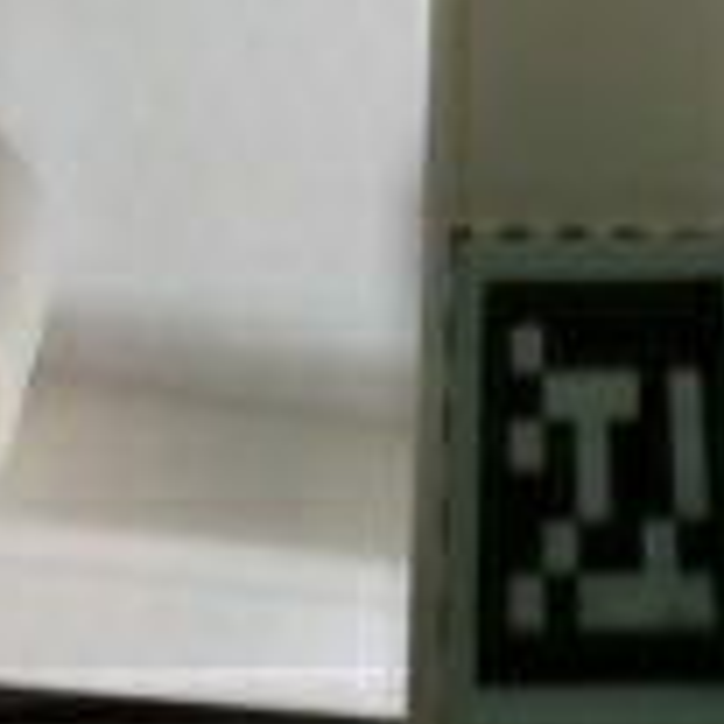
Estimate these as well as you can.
Compare the depth of point 115,151 and point 460,432; which is closer to the camera?
Answer: Point 460,432.
how far away is point 326,158 from the camera in this shot
Answer: About 219 millimetres.
Report the depth value at point 214,446.
Answer: About 235 millimetres.
Kindly provide the distance between point 115,151 and point 298,179.
Answer: About 34 millimetres.
What distance separates point 298,179 from the camera?
Answer: About 221 millimetres.
